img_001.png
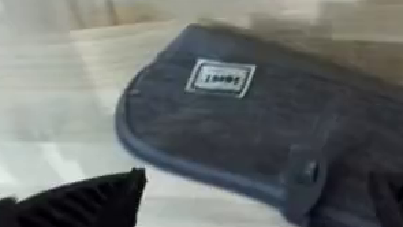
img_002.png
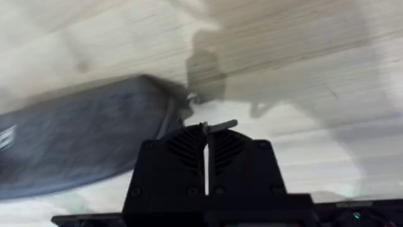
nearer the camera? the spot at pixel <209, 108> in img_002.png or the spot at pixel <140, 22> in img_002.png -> The spot at pixel <140, 22> in img_002.png
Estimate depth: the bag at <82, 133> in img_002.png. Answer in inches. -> 9in
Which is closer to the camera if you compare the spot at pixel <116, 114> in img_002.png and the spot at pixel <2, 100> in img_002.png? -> The spot at pixel <116, 114> in img_002.png
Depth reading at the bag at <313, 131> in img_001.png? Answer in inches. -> 9in
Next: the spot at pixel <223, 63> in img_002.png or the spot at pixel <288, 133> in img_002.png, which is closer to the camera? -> The spot at pixel <223, 63> in img_002.png
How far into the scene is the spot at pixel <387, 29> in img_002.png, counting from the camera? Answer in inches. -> 7in
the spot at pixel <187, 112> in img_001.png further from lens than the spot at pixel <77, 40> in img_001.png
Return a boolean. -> False
